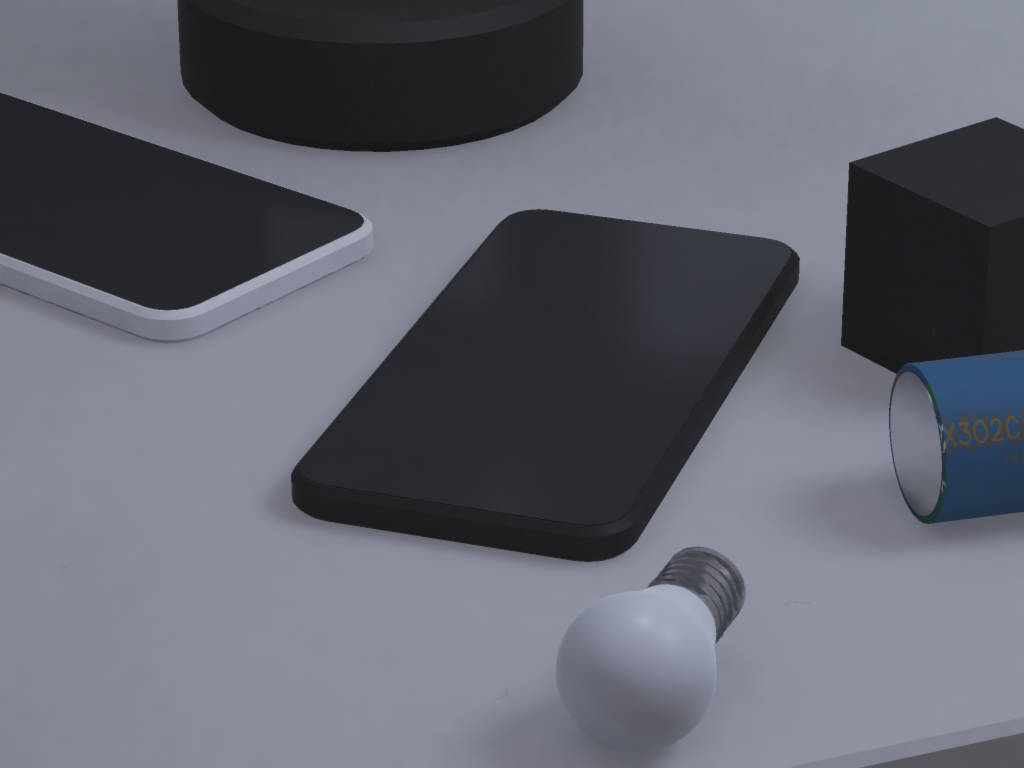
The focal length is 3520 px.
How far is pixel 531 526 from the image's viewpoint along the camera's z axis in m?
0.708

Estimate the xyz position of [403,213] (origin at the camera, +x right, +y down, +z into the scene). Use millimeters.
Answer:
(-27, -42, 868)

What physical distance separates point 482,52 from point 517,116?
0.023m

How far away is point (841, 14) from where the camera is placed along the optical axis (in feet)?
3.262

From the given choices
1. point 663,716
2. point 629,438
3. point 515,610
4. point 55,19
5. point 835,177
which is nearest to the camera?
point 663,716

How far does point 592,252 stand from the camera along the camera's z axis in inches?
32.52

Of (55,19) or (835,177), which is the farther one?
(55,19)

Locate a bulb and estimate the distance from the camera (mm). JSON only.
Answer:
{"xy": [650, 654], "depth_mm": 628}

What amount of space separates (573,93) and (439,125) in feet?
0.181

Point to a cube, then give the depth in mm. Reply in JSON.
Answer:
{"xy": [936, 248], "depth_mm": 764}

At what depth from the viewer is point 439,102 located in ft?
2.939

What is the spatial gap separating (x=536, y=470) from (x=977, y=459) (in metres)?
0.091

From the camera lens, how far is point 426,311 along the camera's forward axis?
2.616ft

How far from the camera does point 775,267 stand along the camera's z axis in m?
0.818

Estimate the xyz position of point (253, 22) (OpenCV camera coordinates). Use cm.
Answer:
(-6.6, -9.2, 89.6)

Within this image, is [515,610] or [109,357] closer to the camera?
[515,610]

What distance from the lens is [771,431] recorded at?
76.1 centimetres

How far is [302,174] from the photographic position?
0.890m

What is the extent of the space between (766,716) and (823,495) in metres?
0.089
